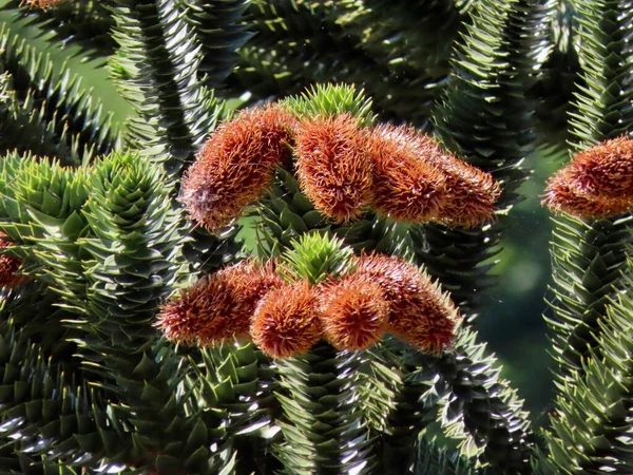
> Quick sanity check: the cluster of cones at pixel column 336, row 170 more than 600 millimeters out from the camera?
yes
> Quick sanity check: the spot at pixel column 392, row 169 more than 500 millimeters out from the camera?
yes
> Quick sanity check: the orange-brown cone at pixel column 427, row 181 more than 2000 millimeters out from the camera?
no
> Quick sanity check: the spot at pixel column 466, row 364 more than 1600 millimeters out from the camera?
no
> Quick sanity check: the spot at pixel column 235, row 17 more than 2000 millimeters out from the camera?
no
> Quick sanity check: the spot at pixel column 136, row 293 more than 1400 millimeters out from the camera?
no
